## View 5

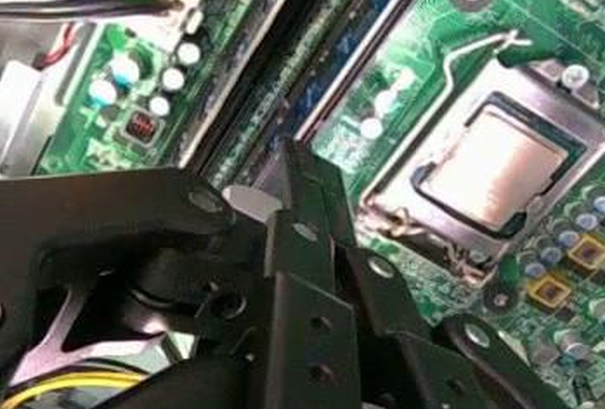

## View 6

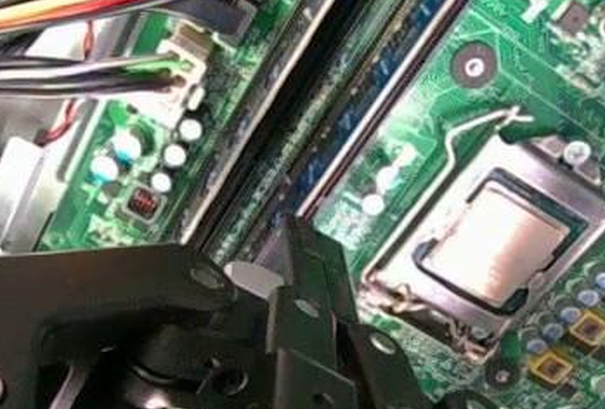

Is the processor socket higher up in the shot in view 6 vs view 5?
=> no
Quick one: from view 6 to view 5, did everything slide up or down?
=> up
